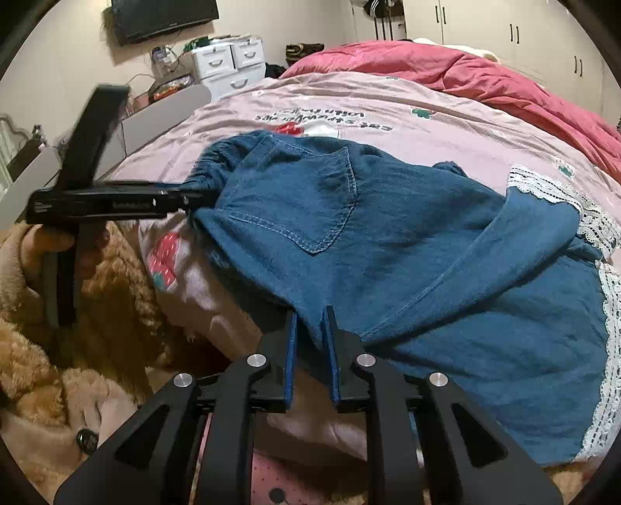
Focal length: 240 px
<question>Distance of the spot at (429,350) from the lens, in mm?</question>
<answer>About 110 mm.</answer>
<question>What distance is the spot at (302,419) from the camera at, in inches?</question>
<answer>The spot at (302,419) sits about 5.5 in away.</answer>
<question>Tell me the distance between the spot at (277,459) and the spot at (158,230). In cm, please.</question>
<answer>39.1 cm or so.</answer>
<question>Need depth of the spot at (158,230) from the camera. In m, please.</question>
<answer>The spot at (158,230) sits about 0.244 m away.</answer>
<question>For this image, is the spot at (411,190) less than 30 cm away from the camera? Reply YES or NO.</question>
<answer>YES</answer>
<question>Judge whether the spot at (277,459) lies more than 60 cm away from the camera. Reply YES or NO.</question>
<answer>NO</answer>
